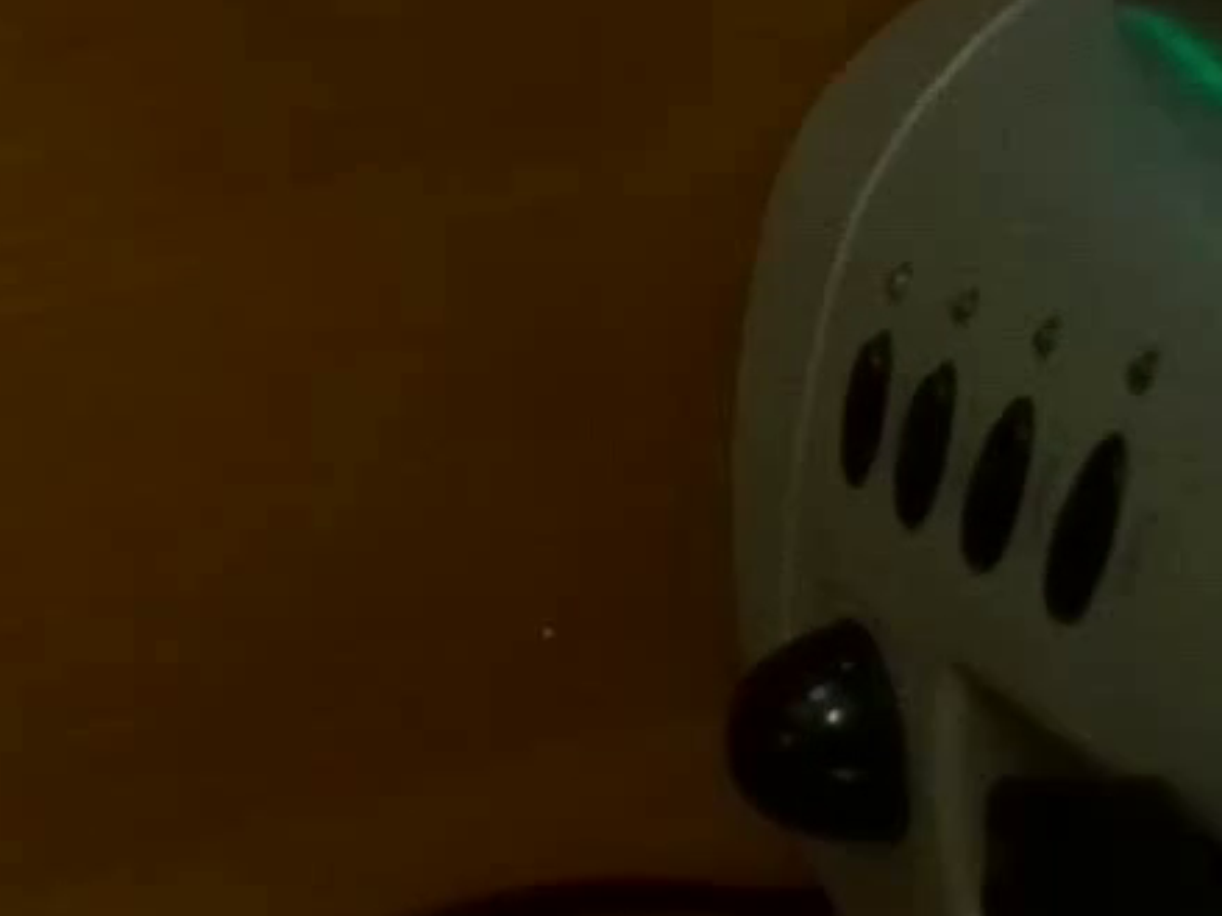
would the shiny black rounded knob be more than 8 mm across
Answer in JSON.
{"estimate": true}
For this image, determine the depth of the shiny black rounded knob. In mm, please. Answer in JSON.
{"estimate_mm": 215}
